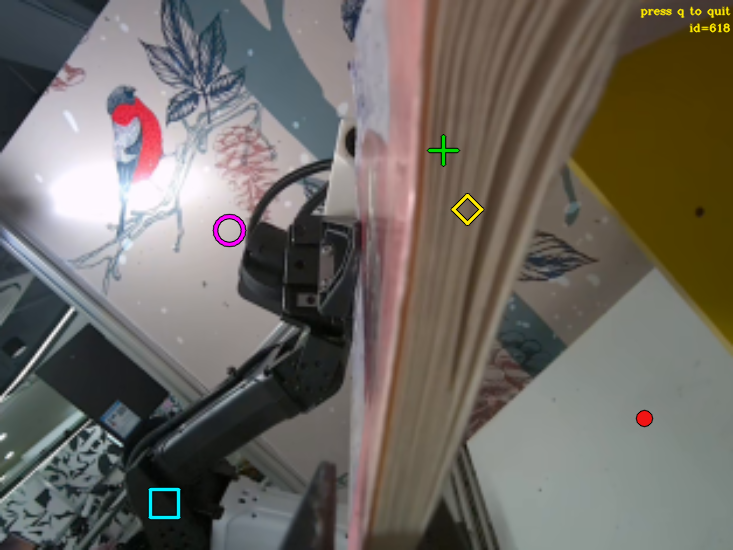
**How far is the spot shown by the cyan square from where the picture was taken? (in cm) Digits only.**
43.0

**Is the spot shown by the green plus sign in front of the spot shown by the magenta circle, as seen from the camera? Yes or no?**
Yes.

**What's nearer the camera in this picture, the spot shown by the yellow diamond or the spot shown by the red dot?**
spot shown by the yellow diamond

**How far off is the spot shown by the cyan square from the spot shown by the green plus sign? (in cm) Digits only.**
49.3

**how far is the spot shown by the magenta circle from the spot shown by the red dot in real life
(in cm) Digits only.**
68.6

